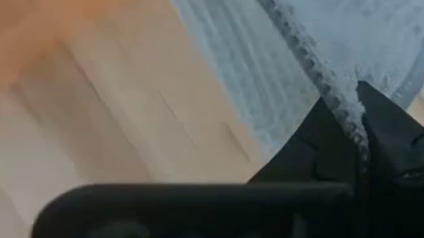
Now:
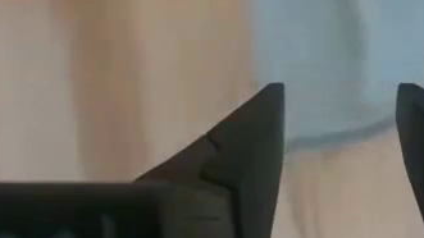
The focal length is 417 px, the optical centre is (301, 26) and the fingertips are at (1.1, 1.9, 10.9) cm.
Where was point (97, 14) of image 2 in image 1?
[77, 107]
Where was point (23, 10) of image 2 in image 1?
[15, 133]
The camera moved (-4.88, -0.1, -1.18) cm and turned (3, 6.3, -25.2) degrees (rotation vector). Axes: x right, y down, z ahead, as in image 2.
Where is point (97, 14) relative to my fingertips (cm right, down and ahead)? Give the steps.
In image 1: (77, 107)
Lens distortion: small
With the camera's turn undone = (77, 107) rotated by (-3, -6.3, 25.2) degrees = (-6, 14)
Parallax in x = -6 - 97 = -103 px
Pixels from centre = -6 - 301 = -307 px
Depth = (focal length * move right - pixels from centre * move ahead) / parallax = (417 * (-4.88) - (-307) * (-1.18)) / (-103) = (-2034.96 - 362.26) / (-103) = -2397.22 / (-103) = 23.3 cm
Right of the camera = (x - centre x) * depth / focal length = (97 - 301) * 23.3 / 417 = -11.4 cm
Down from the camera = (y - centre y) * depth / focal length = (14 - 26) * 23.3 / 417 = -0.7 cm
Offset = (right, down, depth) - fingertips = (-11.4, -0.7, 23.3) - (1.1, 1.9, 10.9) = (-12.5, -2.6, 12.4) cm
Is that point where the fingertips would close? no
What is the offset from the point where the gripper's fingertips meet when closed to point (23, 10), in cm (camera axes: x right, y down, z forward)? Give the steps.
In image 1: (15, 133)
Lens distortion: small
With the camera's turn undone = (15, 133) rotated by (-3, -6.3, 25.2) degrees = (-86, 10)
Parallax in x = -86 - 23 = -109 px
Pixels from centre = -86 - 301 = -387 px
Depth = (focal length * move right - pixels from centre * move ahead) / parallax = (417 * (-4.88) - (-387) * (-1.18)) / (-109) = (-2034.96 - 456.66) / (-109) = -2491.62 / (-109) = 22.9 cm
Right of the camera ≈ -15.5 cm
Down from the camera ≈ -0.9 cm
Offset = (right, down, depth) - fingertips = (-15.5, -0.9, 22.9) - (1.1, 1.9, 10.9) = (-16.6, -2.8, 12.0) cm
Is that point where the fingertips would close? no
